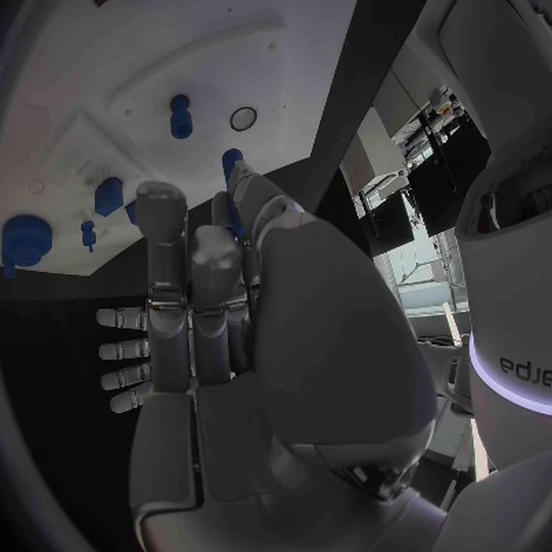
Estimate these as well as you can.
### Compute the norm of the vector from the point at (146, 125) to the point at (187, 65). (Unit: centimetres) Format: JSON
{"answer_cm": 4.4}

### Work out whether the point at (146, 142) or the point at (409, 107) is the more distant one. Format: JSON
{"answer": "point at (409, 107)"}

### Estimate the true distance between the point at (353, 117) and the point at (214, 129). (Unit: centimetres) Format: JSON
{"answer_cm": 17.2}

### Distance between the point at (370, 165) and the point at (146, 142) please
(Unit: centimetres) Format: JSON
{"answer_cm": 148.3}

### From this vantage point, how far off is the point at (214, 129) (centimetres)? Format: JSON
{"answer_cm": 12.1}

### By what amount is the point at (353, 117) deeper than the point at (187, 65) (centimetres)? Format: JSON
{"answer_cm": 11.6}

